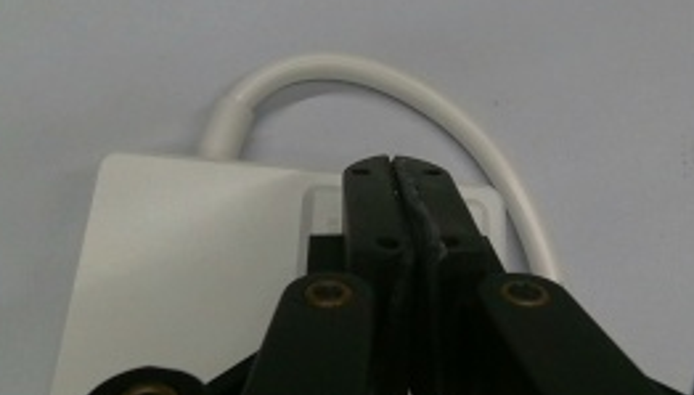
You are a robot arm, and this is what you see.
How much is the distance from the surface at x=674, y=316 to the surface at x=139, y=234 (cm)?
That's roughly 13.0 centimeters.
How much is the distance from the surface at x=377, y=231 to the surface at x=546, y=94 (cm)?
That's roughly 9.9 centimeters.
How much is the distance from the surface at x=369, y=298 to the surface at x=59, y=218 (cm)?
That's roughly 9.6 centimeters.
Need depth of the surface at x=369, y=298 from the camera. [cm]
Somewhere near 7.4 centimeters.
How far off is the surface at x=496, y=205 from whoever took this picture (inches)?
Around 4.8 inches.
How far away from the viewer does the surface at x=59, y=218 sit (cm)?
Roughly 13.7 centimeters.
